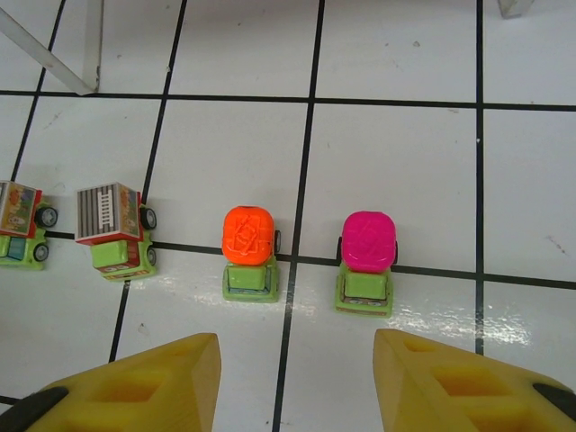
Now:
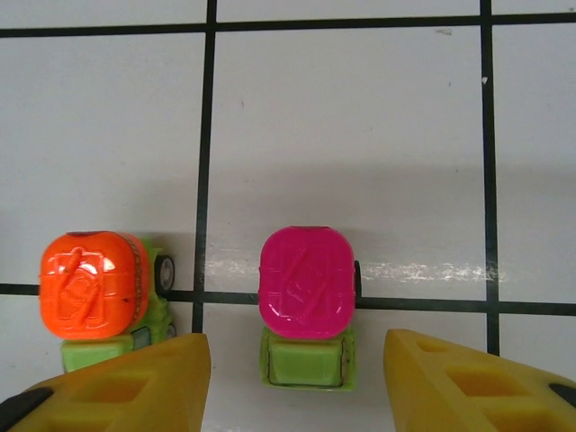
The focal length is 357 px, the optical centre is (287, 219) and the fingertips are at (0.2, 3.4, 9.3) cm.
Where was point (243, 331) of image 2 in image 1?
[320, 280]
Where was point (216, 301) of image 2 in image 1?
[305, 261]
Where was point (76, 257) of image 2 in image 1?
[245, 218]
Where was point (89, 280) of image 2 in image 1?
[251, 230]
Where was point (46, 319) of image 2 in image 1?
[225, 250]
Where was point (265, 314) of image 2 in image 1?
[345, 255]
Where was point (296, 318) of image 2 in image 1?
[363, 257]
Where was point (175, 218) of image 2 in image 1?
[283, 210]
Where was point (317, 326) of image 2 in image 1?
[374, 262]
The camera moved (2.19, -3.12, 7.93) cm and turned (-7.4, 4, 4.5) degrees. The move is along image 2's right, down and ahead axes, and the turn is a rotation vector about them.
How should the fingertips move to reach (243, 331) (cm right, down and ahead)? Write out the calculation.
Match in image 1: (320, 280)
Lens distortion: small
With the camera's turn undone = (320, 280) rotated by (7.4, -4, -4.5) degrees = (298, 231)
Parallax in y = 231 - 331 = -100 px
Pixels from centre = 231 - 219 = 12 px
Depth = (focal length * move down - pixels from centre * move ahead) / parallax = (357 * (-3.12) - 12 * 7.93) / (-100) = (-1113.84 - 95.16) / (-100) = -1209 / (-100) = 12.1 cm
Right of the camera = (x - centre x) * depth / focal length = (243 - 287) * 12.1 / 357 = -1.5 cm
Down from the camera = (y - centre y) * depth / focal length = (331 - 219) * 12.1 / 357 = 3.8 cm
From the fingertips = (right, down, depth) - fingertips = (-1.5, 3.8, 12.1) - (0.2, 3.4, 9.3) = (-1.7, 0.4, 2.8) cm
If I closed now, would that point be between the fingertips? no
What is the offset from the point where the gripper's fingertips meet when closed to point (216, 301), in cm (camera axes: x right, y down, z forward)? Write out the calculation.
Match in image 1: (305, 261)
Lens distortion: small
With the camera's turn undone = (305, 261) rotated by (7.4, -4, -4.5) degrees = (281, 214)
Parallax in y = 214 - 301 = -87 px
Pixels from centre = 214 - 219 = -5 px
Depth = (focal length * move down - pixels from centre * move ahead) / parallax = (357 * (-3.12) - (-5) * 7.93) / (-87) = (-1113.84 - (-39.65)) / (-87) = -1074.19 / (-87) = 12.3 cm
Right of the camera = (x - centre x) * depth / focal length = (216 - 287) * 12.3 / 357 = -2.4 cm
Down from the camera = (y - centre y) * depth / focal length = (301 - 219) * 12.3 / 357 = 2.8 cm
From the fingertips = (right, down, depth) - fingertips = (-2.4, 2.8, 12.3) - (0.2, 3.4, 9.3) = (-2.6, -0.6, 3.0) cm
If I closed now, would that point be between the fingertips? no
